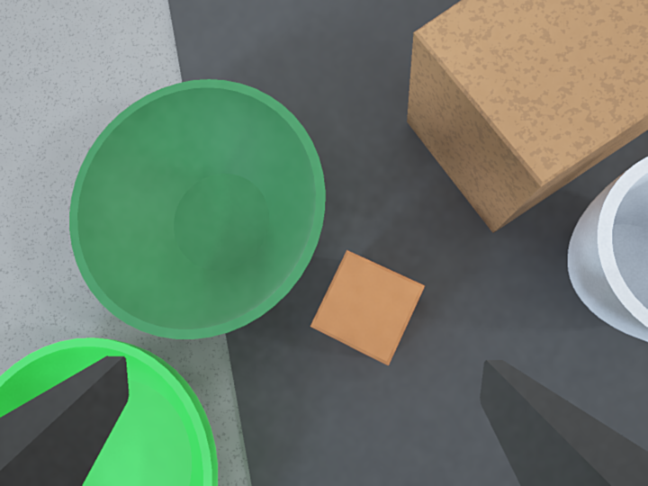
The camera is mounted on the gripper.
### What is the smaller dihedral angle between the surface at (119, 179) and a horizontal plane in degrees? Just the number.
53

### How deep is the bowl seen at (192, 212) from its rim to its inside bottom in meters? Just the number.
0.029

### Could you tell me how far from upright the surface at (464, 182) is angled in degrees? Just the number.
0

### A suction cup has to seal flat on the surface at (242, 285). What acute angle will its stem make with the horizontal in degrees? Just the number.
45

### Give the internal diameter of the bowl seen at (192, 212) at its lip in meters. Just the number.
0.091

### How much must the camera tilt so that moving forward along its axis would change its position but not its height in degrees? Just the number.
77

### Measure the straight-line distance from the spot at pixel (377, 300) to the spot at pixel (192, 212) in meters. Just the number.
0.093

